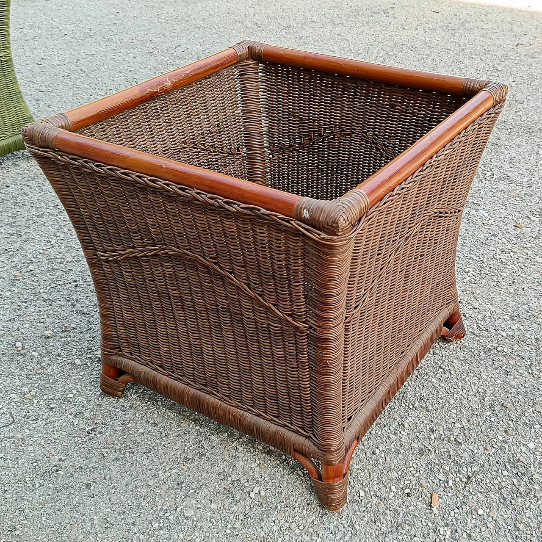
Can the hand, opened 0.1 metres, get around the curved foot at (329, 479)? Yes.
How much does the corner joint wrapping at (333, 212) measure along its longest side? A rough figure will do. 0.1 metres.
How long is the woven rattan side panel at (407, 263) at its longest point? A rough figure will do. 0.6 metres.
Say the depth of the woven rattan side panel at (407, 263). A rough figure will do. 1.5 metres.
